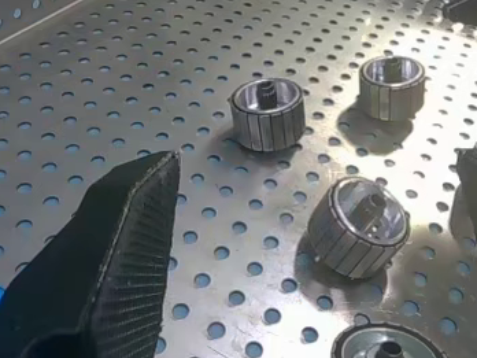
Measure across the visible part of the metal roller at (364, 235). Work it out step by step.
Real size: about 3.4 cm
Opposite edges: (325, 196), (389, 260)
Size in pixels = sqrt((389 - 325)^2 + (260 - 196)^2) = 91 px
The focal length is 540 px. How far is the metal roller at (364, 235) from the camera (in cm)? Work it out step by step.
Distance from the camera = focal length * real size / size in pixels = 540 * 3.4 / 91 = 20.2 cm
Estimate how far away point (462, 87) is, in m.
0.329
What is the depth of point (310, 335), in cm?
19.5
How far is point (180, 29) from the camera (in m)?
0.355
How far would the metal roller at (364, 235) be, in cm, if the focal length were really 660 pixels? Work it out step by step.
Distance from the camera = focal length * real size / size in pixels = 660 * 3.4 / 91 = 24.7 cm
